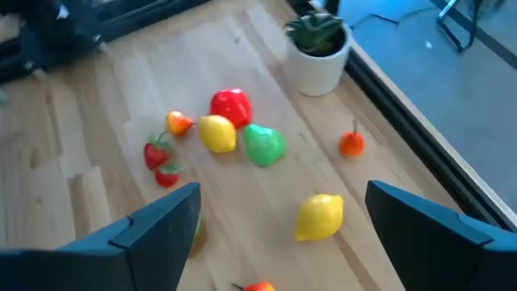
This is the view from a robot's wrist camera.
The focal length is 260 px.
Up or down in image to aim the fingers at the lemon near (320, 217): down
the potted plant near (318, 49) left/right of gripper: right
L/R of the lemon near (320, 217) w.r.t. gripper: right
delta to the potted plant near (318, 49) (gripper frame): right by 5.4 cm; up by 5.3 cm; forward by 23.4 cm
